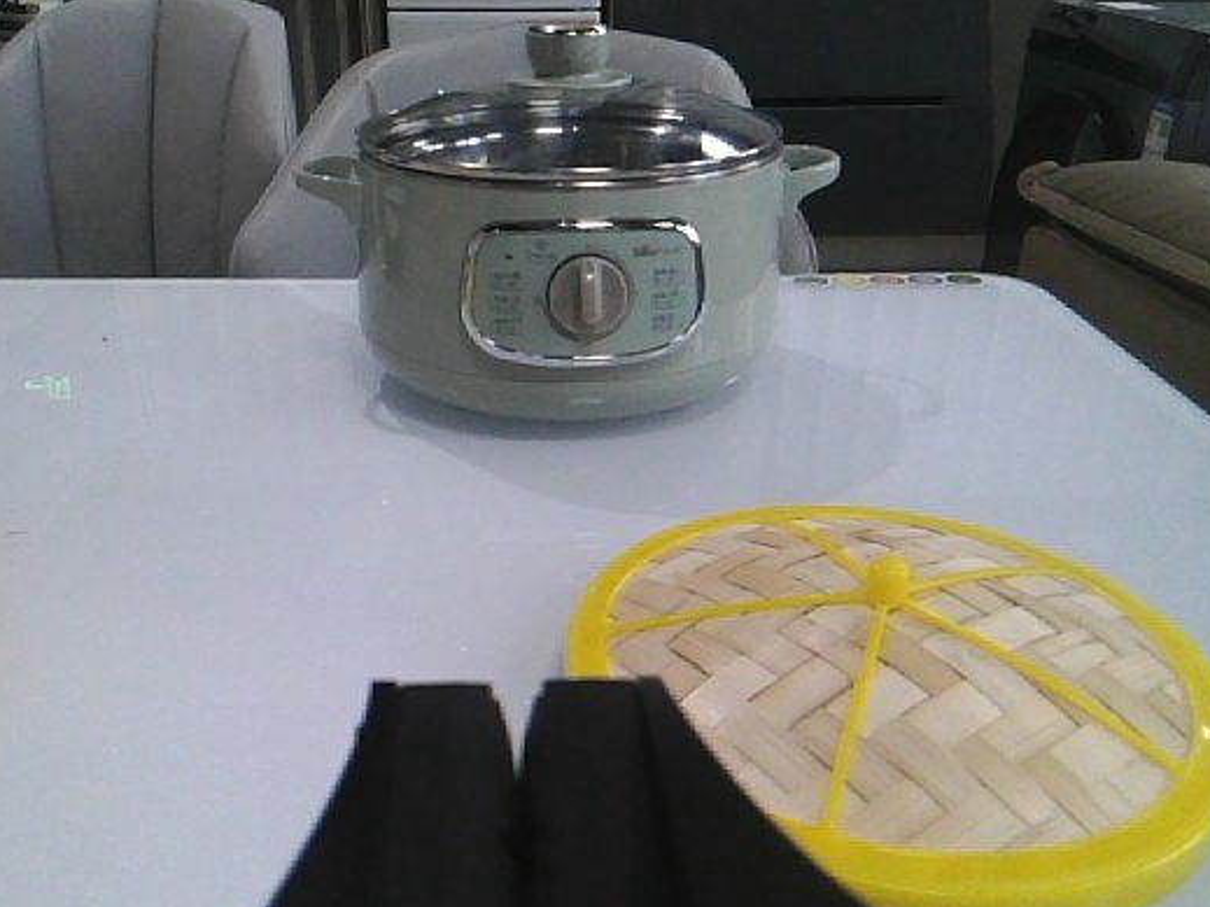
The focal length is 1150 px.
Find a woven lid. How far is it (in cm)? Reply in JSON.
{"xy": [982, 733], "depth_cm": 34.9}
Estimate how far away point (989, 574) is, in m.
0.422
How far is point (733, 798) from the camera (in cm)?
9.3
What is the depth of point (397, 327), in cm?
61.9
